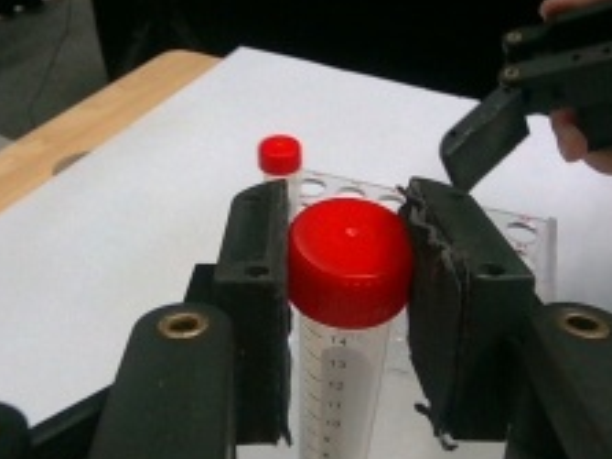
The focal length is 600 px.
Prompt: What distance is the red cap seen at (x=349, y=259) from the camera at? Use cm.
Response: Close to 9.1 cm.

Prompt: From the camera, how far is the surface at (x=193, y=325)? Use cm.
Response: The camera is 7.1 cm from the surface at (x=193, y=325).

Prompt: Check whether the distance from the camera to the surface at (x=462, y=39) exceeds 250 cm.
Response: No

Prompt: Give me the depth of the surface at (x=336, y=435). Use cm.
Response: About 11.3 cm from the camera.

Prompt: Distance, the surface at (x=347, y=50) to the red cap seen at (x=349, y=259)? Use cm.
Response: Roughly 115.4 cm in a straight line.

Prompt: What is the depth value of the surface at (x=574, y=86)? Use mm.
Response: The depth is 220 mm.

